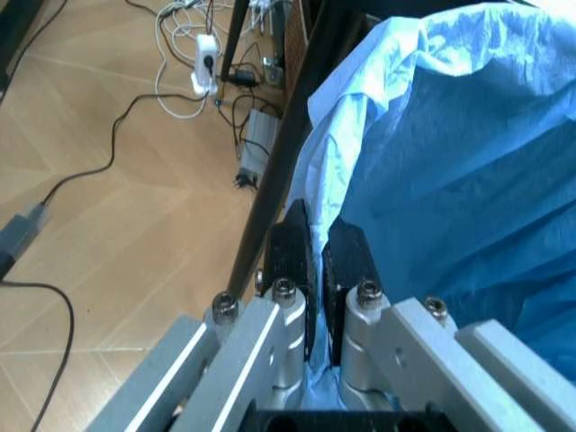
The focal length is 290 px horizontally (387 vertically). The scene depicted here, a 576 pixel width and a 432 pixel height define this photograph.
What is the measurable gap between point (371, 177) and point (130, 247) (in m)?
0.835

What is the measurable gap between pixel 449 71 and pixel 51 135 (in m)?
1.150

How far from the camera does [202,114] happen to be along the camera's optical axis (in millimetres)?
1168

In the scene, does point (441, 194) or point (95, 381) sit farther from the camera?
point (95, 381)

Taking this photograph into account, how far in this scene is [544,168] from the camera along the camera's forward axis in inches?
6.89

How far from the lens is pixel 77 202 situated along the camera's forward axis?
2.795 feet

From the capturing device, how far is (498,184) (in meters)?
0.190

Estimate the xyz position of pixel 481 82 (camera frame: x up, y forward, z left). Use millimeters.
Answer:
(52, 149, -100)

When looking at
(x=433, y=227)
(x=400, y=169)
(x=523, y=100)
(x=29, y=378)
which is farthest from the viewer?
(x=29, y=378)

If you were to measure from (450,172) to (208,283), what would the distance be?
30.74 inches

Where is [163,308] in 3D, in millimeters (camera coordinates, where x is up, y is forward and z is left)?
(-185, 801, 343)

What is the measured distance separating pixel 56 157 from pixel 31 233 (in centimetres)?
21.5

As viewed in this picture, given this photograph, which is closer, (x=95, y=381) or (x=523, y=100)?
(x=523, y=100)

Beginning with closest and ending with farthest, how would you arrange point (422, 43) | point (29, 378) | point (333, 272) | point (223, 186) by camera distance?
point (333, 272), point (422, 43), point (29, 378), point (223, 186)

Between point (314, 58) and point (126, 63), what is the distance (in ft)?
3.659

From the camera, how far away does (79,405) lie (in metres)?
0.651

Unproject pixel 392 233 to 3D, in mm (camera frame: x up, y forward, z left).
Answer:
(-9, 225, -81)

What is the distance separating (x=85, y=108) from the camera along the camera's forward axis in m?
1.003

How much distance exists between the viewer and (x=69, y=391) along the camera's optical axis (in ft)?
2.152

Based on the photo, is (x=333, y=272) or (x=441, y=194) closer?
(x=333, y=272)

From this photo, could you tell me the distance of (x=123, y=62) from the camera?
1159 millimetres

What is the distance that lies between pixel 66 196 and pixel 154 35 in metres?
0.719

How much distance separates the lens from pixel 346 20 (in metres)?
0.293
